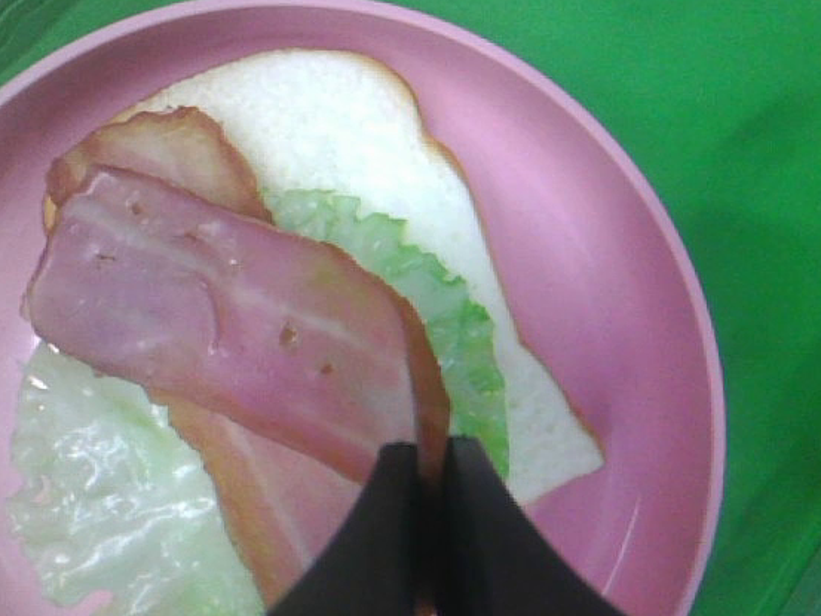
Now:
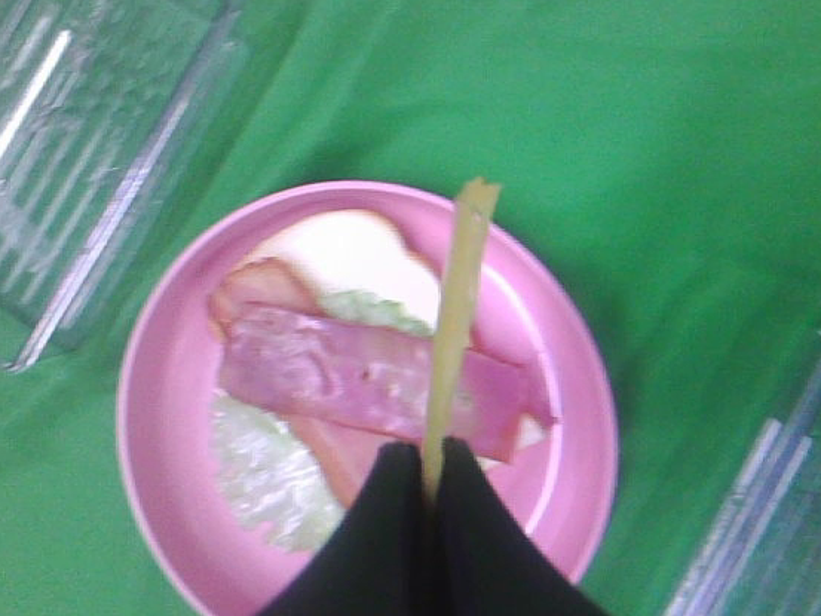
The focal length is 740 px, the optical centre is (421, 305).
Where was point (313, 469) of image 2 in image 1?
[207, 498]
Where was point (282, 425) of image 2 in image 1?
[160, 412]
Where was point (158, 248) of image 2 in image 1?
out of view
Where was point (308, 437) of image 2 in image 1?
[203, 438]
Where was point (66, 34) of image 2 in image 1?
out of view
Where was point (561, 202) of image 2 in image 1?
[657, 117]
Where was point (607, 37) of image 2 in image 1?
out of view
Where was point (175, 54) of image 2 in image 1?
out of view
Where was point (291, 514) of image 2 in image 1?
[150, 579]
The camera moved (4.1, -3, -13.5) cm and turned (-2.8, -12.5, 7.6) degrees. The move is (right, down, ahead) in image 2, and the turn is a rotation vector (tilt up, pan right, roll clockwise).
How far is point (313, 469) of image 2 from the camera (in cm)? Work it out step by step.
In image 1: (207, 498)
Lens distortion: small
Corrected for the turn = (207, 498) rotated by (2.8, 12.5, -7.6) degrees = (399, 469)
Parallax in x = 399 − 313 = 86 px
Pixels from centre = 399 − 421 = -22 px
Depth = (focal length × move right − pixels from centre × move ahead) ÷ parallax = (740 × 4.1 − (-22) × (-13.5)) ÷ 86 = (3034 − 297) ÷ 86 = 2737 ÷ 86 = 31.8 cm
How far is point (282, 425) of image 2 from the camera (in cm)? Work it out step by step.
In image 1: (160, 412)
Lens distortion: small
Corrected for the turn = (160, 412) rotated by (2.8, 12.5, -7.6) degrees = (345, 392)
Parallax in x = 345 − 282 = 63 px
Pixels from centre = 345 − 421 = -76 px
Depth = (focal length × move right − pixels from centre × move ahead) ÷ parallax = (740 × 4.1 − (-76) × (-13.5)) ÷ 63 = (3034 − 1026) ÷ 63 = 2008 ÷ 63 = 31.9 cm
